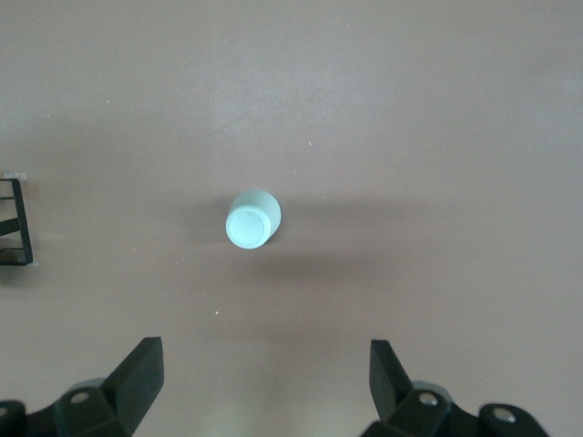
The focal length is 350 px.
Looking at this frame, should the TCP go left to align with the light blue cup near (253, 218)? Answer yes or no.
yes
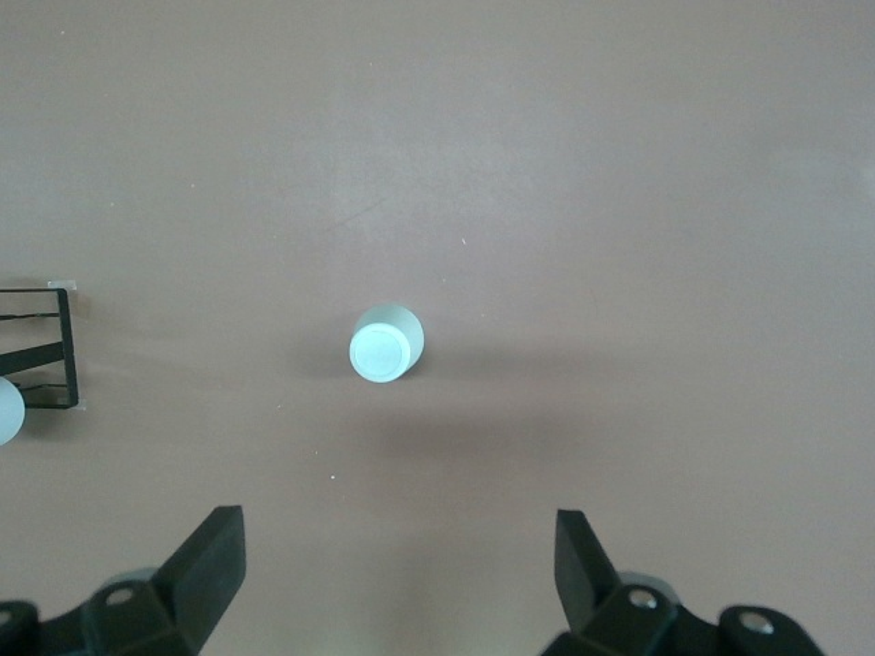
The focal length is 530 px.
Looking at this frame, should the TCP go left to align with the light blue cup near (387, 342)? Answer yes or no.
yes
